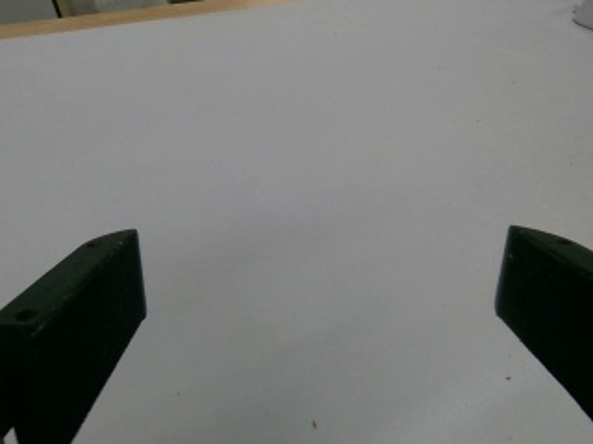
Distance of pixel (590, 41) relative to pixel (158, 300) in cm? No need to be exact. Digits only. 43
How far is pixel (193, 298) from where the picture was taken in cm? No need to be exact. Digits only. 17
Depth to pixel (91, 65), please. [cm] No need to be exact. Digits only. 30
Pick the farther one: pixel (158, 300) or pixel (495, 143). pixel (495, 143)
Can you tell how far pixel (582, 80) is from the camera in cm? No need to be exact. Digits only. 33
